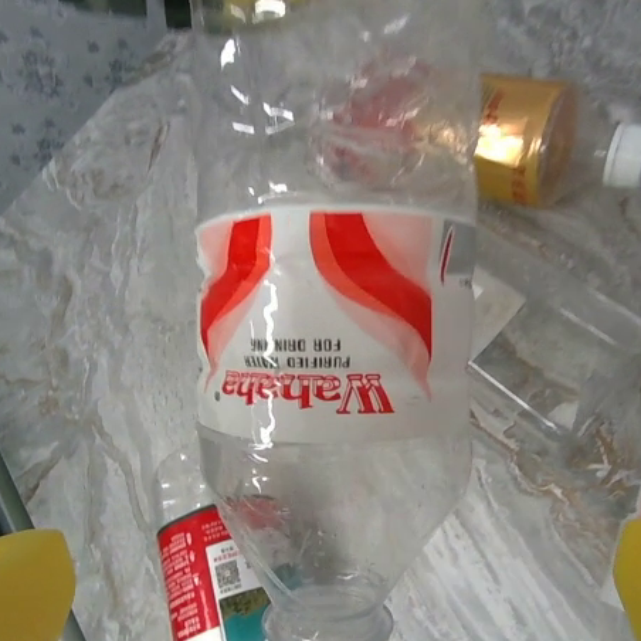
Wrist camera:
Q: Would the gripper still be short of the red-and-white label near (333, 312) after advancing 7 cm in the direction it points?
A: No.
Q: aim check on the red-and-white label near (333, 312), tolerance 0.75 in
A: No.
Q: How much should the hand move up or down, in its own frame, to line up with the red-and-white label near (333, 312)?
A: Up by 3.1 cm.
